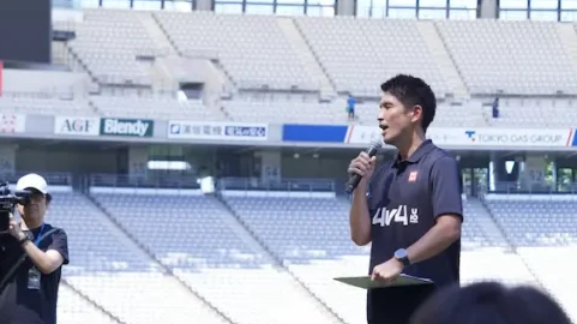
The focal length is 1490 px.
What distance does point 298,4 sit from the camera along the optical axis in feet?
163

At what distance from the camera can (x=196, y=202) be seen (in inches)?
1823

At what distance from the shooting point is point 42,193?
893cm

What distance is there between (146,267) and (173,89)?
267 inches

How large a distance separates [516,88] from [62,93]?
1550 cm

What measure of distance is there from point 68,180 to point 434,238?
3906cm

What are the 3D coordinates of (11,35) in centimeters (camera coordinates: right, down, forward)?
(-663, -304, 3547)

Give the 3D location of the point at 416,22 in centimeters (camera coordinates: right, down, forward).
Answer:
(428, -467, 5039)

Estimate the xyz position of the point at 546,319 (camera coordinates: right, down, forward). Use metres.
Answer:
(0.45, 0.28, 2.64)

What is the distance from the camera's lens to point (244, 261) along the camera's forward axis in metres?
43.1

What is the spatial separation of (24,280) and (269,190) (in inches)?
1537

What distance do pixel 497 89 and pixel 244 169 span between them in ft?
28.7

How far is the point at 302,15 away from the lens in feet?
163

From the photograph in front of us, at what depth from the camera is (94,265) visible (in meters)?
40.8

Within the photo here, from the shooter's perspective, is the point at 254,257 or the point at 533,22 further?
the point at 533,22

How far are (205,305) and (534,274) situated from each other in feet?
33.6

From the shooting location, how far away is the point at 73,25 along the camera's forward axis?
45.7 metres

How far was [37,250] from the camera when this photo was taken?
8611 millimetres

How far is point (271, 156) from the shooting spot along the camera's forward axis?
4836cm
